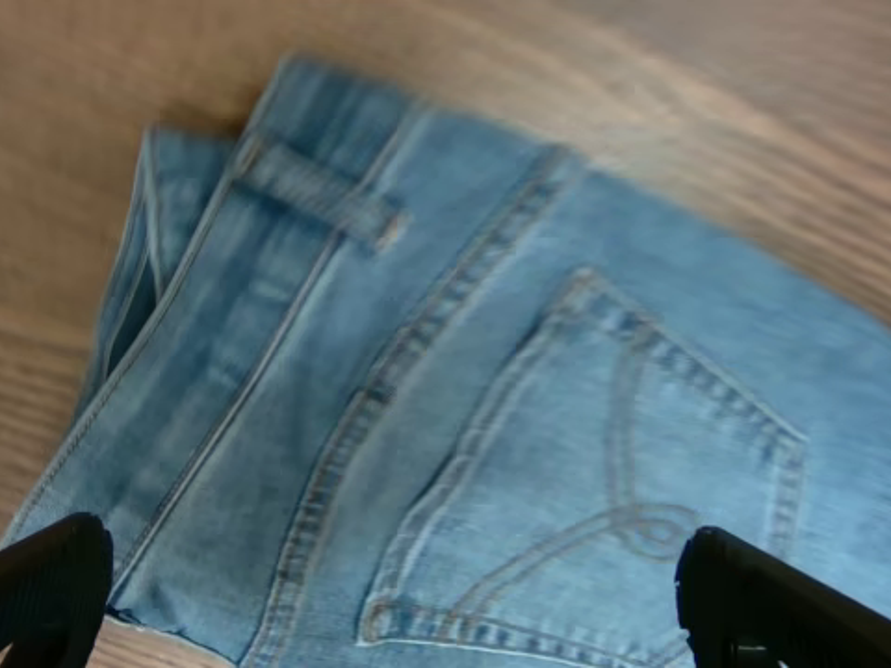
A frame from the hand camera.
<question>Give the depth of the back pocket at (622, 448) relative to the camera. Measure in mm. Roughly is fine.</question>
<answer>209</answer>
<question>How far is the denim at (461, 373) from my fingertips in mm? Roughly is fine.</question>
<answer>109</answer>
<question>Should the TCP slide left or right to align with the back pocket at (622, 448)?</question>
<answer>right</answer>
